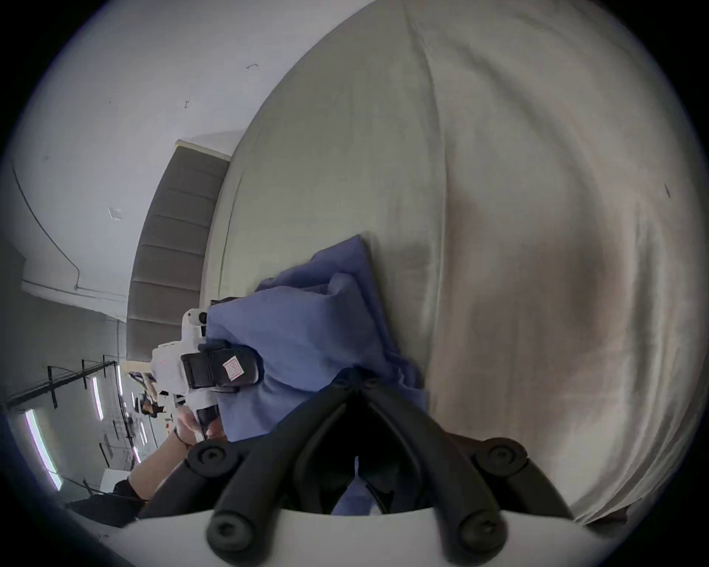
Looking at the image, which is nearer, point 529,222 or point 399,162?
point 529,222

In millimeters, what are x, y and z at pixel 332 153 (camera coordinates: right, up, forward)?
(-20, 123, 171)

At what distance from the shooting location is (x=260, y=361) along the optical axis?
6.50 inches

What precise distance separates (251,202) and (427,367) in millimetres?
370

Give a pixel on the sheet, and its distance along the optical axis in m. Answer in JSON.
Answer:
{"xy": [538, 306], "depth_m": 0.064}

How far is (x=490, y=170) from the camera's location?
0.257 ft

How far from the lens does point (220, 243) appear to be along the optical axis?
1.626 ft

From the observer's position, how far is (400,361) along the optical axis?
0.338 ft

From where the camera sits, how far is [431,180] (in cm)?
10.1

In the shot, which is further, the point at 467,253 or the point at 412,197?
the point at 412,197

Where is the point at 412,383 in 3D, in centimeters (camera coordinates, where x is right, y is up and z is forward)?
(3.0, -5.1, 9.8)

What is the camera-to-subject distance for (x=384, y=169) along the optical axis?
0.126 m

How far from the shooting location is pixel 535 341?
63 millimetres

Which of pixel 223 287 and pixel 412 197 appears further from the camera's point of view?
pixel 223 287

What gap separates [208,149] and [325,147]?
1.274 metres

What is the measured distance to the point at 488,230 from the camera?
0.263 ft

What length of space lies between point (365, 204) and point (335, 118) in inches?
5.45

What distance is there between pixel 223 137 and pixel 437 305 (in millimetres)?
1365
